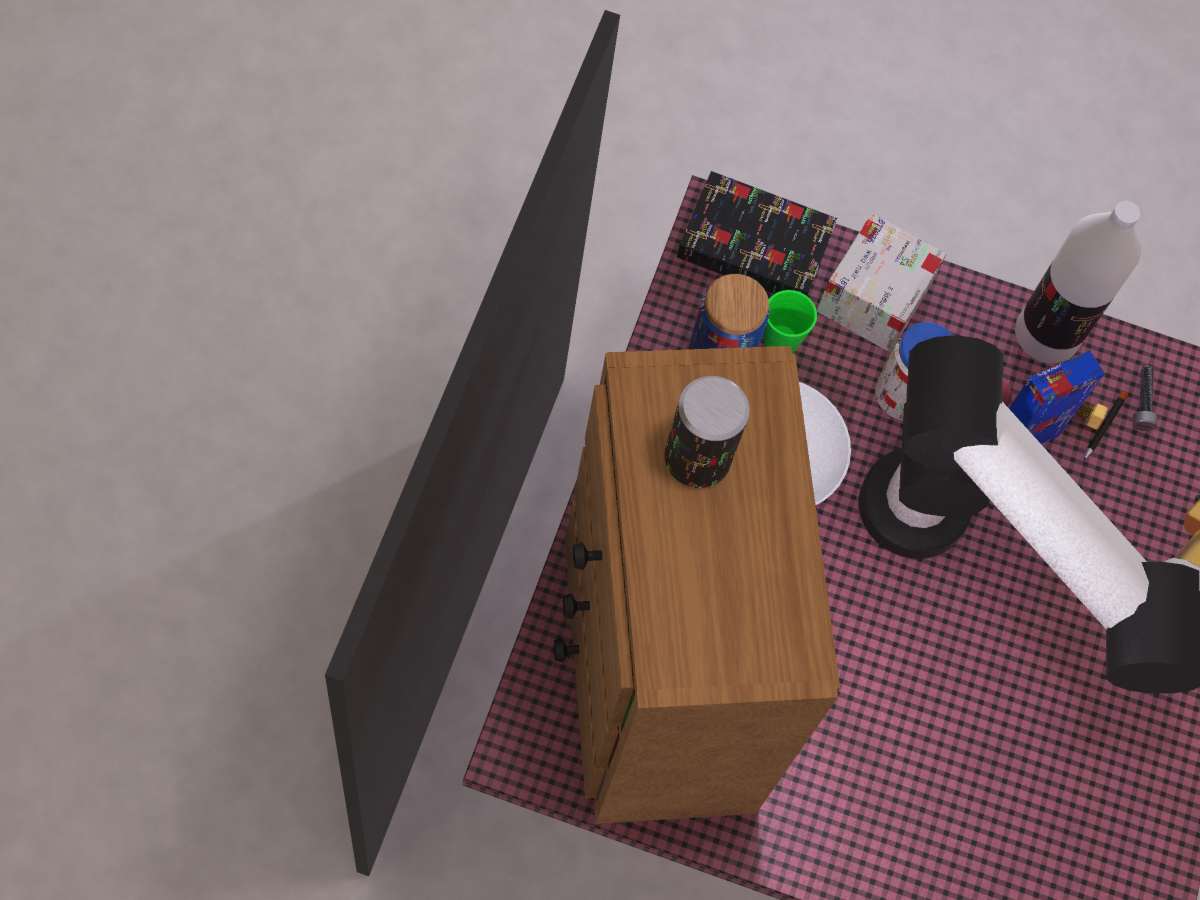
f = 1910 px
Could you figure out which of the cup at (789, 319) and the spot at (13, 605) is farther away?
the spot at (13, 605)
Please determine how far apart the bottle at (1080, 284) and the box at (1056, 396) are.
0.15 m
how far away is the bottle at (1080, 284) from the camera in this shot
2.31 m
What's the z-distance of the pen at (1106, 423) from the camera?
2.45 m
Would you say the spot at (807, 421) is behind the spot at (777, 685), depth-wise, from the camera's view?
yes
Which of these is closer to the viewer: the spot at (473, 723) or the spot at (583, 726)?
the spot at (583, 726)
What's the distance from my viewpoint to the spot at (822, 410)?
2.39 m
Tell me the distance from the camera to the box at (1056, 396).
2.27 m
